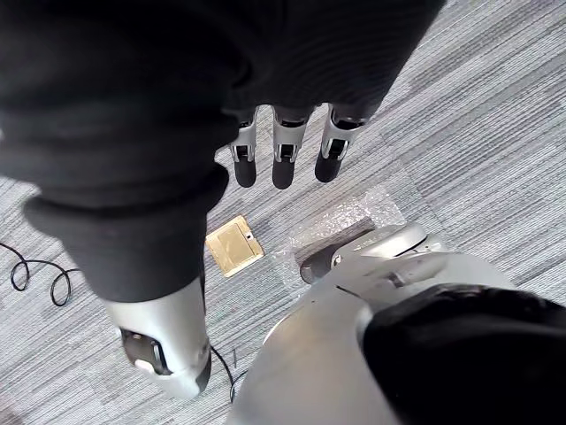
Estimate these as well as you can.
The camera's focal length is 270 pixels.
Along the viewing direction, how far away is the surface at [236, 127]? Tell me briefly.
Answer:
6.0 cm from the camera.
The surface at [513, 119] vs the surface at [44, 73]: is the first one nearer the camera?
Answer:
No.
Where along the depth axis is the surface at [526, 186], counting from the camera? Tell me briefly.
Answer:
Depth: 51.1 cm.
